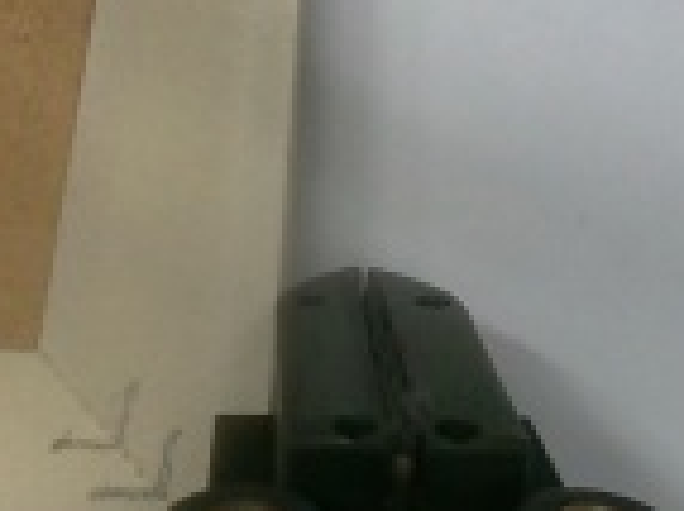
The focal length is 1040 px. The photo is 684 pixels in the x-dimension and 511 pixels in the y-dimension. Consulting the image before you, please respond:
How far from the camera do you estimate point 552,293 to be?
15.2 centimetres

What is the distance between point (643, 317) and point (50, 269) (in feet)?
0.277

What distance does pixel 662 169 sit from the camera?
160mm

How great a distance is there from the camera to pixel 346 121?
163 mm

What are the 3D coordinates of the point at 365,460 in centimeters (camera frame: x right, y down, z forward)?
(0.2, 1.5, 7.7)

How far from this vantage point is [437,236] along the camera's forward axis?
15.5 cm

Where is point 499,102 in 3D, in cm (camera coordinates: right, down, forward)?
(2.4, -2.4, 16.5)

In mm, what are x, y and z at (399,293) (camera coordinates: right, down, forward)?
(5, 4, 104)

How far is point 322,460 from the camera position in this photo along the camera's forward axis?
0.077 meters

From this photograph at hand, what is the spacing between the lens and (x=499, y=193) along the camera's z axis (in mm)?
158

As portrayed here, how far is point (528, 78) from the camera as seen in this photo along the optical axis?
16.7 centimetres

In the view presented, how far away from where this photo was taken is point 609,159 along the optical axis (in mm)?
161

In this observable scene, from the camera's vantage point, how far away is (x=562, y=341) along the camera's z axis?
0.149m
